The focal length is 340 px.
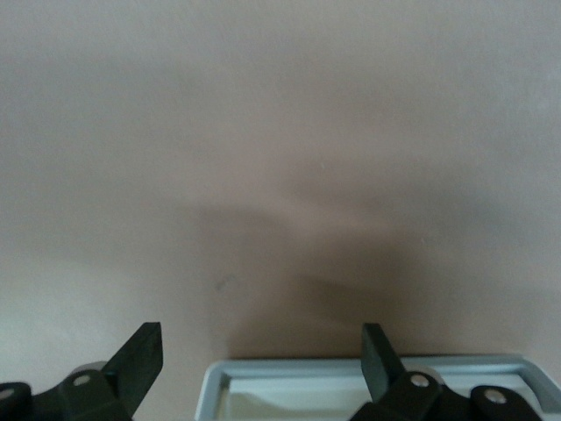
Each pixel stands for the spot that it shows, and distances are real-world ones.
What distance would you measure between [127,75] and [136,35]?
24mm

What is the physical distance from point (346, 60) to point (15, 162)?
234mm

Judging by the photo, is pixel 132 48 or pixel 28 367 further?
pixel 28 367

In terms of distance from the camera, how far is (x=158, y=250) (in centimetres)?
26.0

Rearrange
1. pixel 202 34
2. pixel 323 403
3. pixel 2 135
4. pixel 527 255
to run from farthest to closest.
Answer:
pixel 323 403, pixel 527 255, pixel 2 135, pixel 202 34

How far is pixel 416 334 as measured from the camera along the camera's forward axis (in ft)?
0.96

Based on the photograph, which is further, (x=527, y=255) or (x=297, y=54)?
(x=527, y=255)

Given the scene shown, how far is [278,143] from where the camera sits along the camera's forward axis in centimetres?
22.8

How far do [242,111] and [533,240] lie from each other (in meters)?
0.24

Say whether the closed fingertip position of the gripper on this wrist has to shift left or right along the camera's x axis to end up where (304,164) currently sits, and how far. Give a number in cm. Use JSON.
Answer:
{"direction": "right", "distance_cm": 2.5}

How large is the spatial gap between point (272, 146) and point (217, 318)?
0.15m

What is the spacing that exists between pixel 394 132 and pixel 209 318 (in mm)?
205

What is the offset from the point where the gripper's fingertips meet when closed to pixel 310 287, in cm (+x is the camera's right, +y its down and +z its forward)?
(3.2, -0.4, 10.8)

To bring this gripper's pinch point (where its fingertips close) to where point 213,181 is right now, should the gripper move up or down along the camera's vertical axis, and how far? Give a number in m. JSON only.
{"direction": "up", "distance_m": 0.085}

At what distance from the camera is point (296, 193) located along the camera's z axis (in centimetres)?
24.2

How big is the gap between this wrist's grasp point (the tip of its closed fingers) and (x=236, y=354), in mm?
153

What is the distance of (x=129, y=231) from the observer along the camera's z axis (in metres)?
0.25

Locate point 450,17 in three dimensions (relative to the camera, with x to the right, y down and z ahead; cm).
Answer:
(9.9, -11.6, 19.9)

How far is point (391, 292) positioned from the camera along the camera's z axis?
0.28 metres

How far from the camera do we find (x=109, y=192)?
0.24m

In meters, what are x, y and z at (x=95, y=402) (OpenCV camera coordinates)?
(-0.054, 0.054, 0.097)

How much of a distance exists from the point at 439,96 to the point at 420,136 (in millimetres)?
27

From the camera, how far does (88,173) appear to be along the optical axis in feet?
0.78

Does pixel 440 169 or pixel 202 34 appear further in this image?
pixel 440 169

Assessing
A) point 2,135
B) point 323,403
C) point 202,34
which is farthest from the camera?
point 323,403

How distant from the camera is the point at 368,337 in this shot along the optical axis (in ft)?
0.45

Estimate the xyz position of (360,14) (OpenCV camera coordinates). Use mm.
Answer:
(46, -118, 199)
